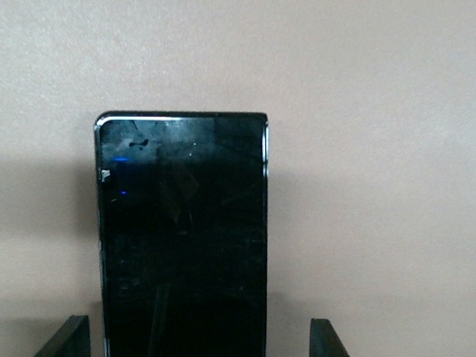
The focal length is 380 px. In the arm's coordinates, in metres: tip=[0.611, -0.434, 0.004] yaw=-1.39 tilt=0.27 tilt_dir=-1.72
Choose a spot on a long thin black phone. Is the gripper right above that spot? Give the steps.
Long thin black phone: pixel (181, 177)
Where the gripper would land: (200, 326)
Offset right in the image: about -0.008 m
Offset up in the image: about 0.069 m
Image right, in the arm's axes = (cos(yaw), sin(yaw)) = (cos(-1.39), sin(-1.39)) = (0.180, -0.984)
Image up, in the arm's axes = (-sin(yaw), cos(yaw)) = (0.984, 0.180)
Move = offset right * image right + offset up * image up = -0.008 * (0.180, -0.984) + 0.069 * (0.984, 0.180) = (0.066, 0.020) m
New position = tip + move = (0.611, -0.434) + (0.066, 0.020) = (0.677, -0.414) m
Length of the move = sqrt(0.066^2 + 0.020^2) = 0.069 m
Lined up (within 0.02 m)? 0.069 >= 0.02, so no
